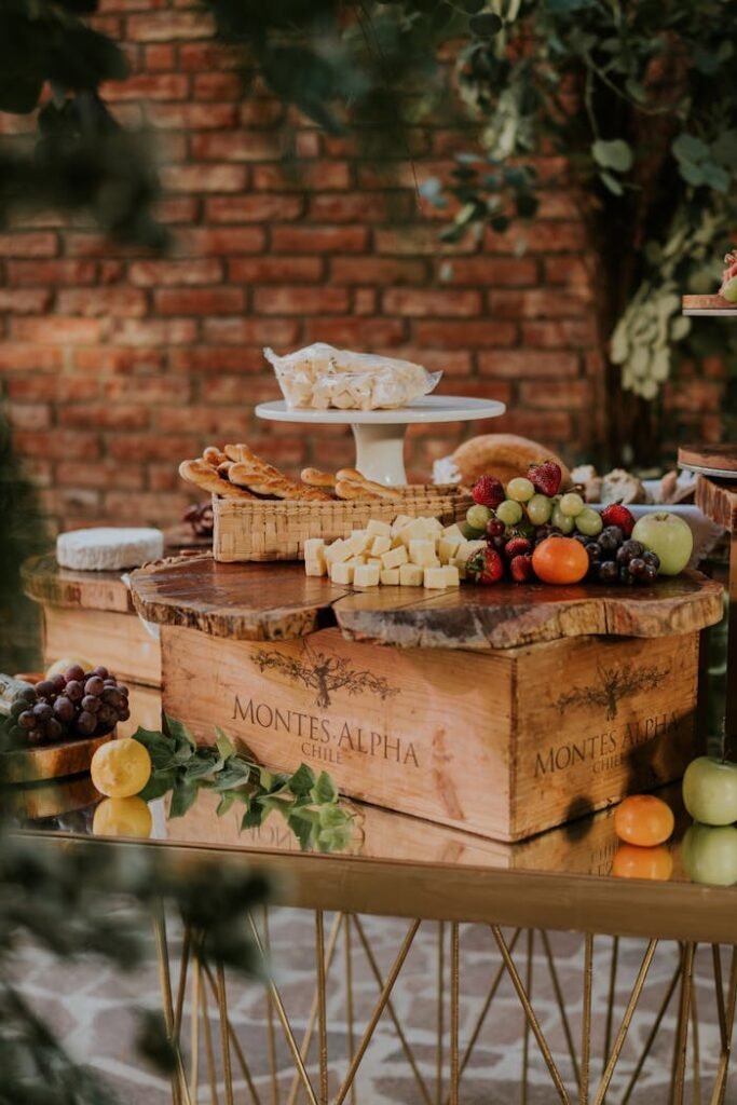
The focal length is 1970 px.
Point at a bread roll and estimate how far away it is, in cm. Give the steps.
Position in the image: (502, 458)
Endpoints: (451, 458), (562, 462)
Apparent size = √((562 - 451)² + (462 - 458)²) = 111 px
True size ≈ 15.5 cm
Depth = focal length × true size / apparent size = 1970 × 15.5 / 111 = 275.1 cm
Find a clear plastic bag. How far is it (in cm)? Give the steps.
Position in the image: (349, 379)
Endpoints: (275, 372), (436, 383)
Apparent size = √((436 - 275)² + (383 - 372)²) = 161 px
True size ≈ 20.2 cm
Depth = focal length × true size / apparent size = 1970 × 20.2 / 161 = 247.2 cm
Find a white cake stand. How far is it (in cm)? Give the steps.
Position in the image: (384, 426)
Endpoints: (259, 415), (504, 411)
Apparent size = √((504 - 259)² + (415 - 411)²) = 245 px
True size ≈ 31.1 cm
Depth = focal length × true size / apparent size = 1970 × 31.1 / 245 = 250.1 cm
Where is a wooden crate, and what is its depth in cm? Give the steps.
Position in the image: (453, 719)
Endpoints: (166, 696), (696, 736)
Apparent size = √((696 - 166)² + (736 - 696)²) = 532 px
True size ≈ 56.2 cm
Depth = focal length × true size / apparent size = 1970 × 56.2 / 532 = 208.1 cm
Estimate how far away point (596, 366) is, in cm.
401.3
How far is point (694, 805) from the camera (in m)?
2.042
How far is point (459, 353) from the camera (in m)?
4.096
